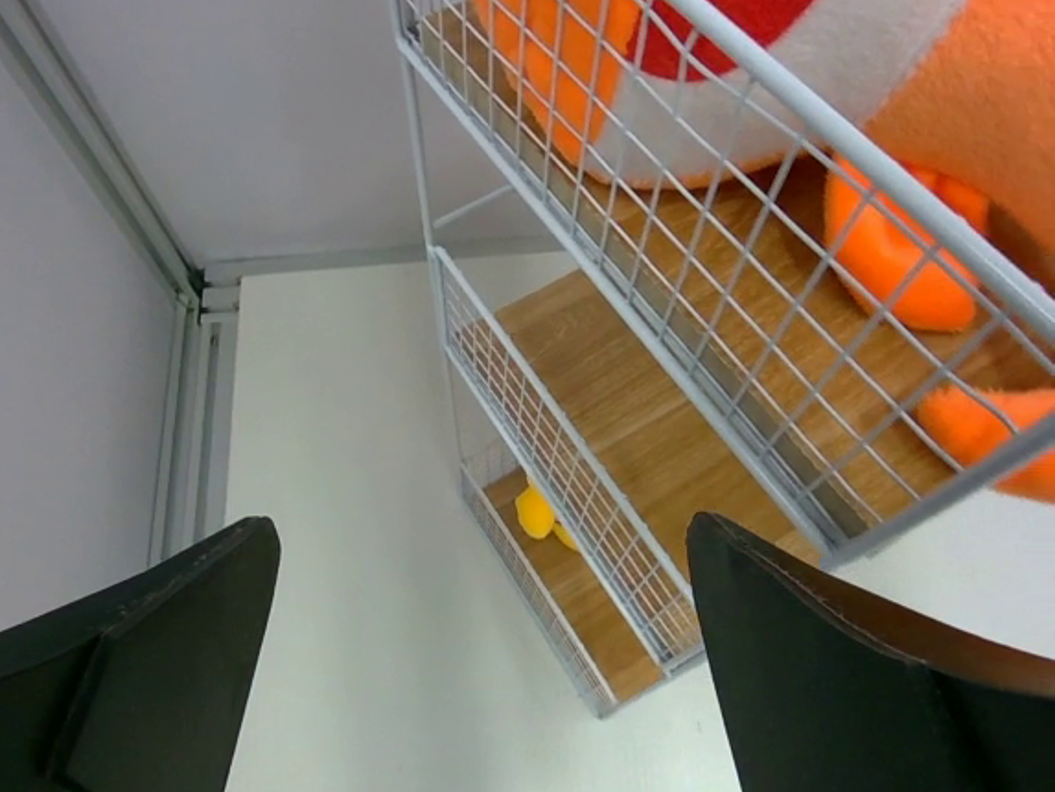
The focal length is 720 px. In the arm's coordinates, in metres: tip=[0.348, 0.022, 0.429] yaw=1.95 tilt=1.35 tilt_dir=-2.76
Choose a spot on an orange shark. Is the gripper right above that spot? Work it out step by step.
Orange shark: pixel (908, 109)
Spot straight below the gripper: (502, 731)
Offset right in the picture ≈ 0.079 m
Offset up in the picture ≈ 0.060 m
Picture right, in the arm's axes = (cos(yaw), sin(yaw)) = (cos(1.95), sin(1.95)) = (-0.370, 0.929)
Picture up, in the arm's axes = (-sin(yaw), cos(yaw)) = (-0.929, -0.370)
Move = offset right × picture right + offset up × picture up = 0.079 × (-0.370, 0.929) + 0.060 × (-0.929, -0.370) = (-0.085, 0.051) m
Goal = tip + move = (0.348, 0.022) + (-0.085, 0.051) = (0.263, 0.073) m
Distance to move = √((-0.085)² + 0.051²) = 0.099 m
Lined up (within 0.02 m)? 0.099 ≥ 0.02, so no
